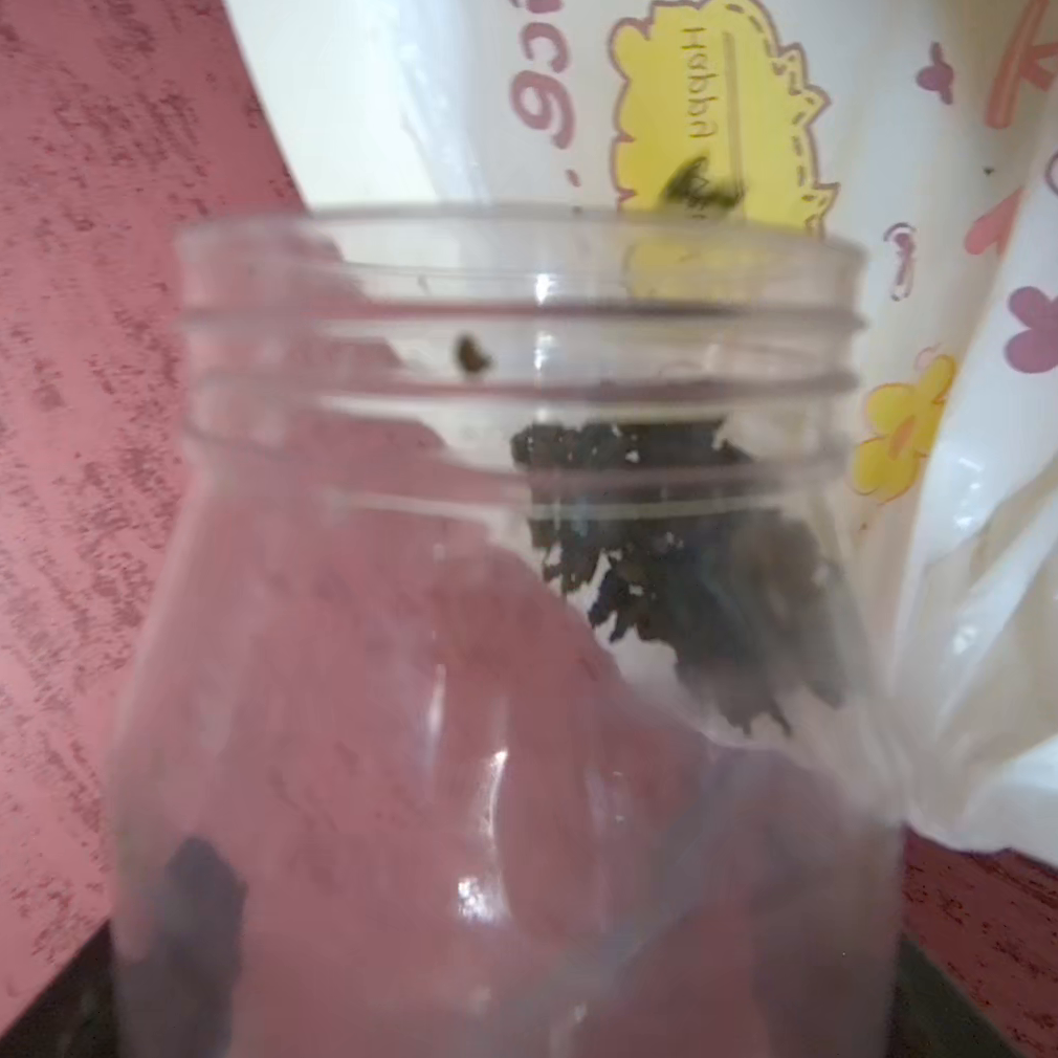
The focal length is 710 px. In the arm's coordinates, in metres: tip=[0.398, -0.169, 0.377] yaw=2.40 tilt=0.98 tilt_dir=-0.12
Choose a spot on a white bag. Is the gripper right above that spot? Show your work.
White bag: pixel (873, 64)
Spot straight below the gripper: (1003, 335)
Offset right in the image ≈ -0.079 m
Offset up in the image ≈ -0.009 m, after correcting for the viewing angle (in raw pixels, the point is above the landing spot)
Image right, in the arm's axes = (cos(yaw), sin(yaw)) = (cos(2.40), sin(2.40)) = (-0.737, 0.675)
Image up, in the arm's axes = (-sin(yaw), cos(yaw)) = (-0.675, -0.737)
Move = offset right * image right + offset up * image up = -0.079 * (-0.737, 0.675) + (-0.009) * (-0.675, -0.737) = (0.064, -0.047) m
Target = tip + move = (0.398, -0.169) + (0.064, -0.047) = (0.462, -0.216) m
Distance to move = sqrt(0.064^2 + (-0.047)^2) = 0.079 m
Lined up (within 0.02 m)? 0.079 >= 0.02, so no
